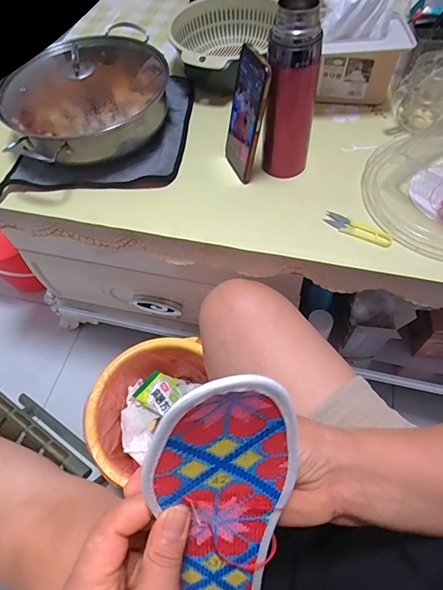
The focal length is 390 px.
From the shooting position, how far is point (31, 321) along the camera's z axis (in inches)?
41.99

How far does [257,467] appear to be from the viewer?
0.217m

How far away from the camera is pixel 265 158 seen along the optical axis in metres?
0.583

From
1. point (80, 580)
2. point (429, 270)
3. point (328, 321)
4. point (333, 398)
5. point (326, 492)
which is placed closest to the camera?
point (80, 580)

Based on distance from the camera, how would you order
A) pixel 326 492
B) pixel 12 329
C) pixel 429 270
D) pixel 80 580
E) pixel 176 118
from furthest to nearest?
1. pixel 12 329
2. pixel 176 118
3. pixel 429 270
4. pixel 326 492
5. pixel 80 580

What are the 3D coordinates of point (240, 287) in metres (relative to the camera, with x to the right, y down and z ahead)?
(0.024, -0.010, 0.509)

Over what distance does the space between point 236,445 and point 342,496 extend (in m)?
0.096

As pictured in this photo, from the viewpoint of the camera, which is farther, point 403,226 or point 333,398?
point 403,226

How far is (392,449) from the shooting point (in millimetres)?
259

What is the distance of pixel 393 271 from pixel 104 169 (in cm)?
46.2

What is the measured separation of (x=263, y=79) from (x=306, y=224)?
0.630 feet

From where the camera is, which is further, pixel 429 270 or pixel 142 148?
pixel 142 148

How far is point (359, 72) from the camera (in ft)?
2.039

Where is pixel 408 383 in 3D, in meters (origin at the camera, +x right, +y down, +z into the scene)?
(0.390, 0.185, 0.809)

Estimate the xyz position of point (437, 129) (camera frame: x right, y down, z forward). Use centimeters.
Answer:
(34.0, -26.0, 61.1)

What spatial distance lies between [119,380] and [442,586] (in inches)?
22.50

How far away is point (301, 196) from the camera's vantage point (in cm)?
57.3

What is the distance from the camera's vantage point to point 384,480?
0.251 m

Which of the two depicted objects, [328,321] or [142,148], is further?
[328,321]

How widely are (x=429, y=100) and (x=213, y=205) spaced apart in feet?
1.175

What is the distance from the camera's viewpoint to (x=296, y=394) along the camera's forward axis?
1.445ft

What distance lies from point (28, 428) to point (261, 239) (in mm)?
498

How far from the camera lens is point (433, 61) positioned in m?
0.583
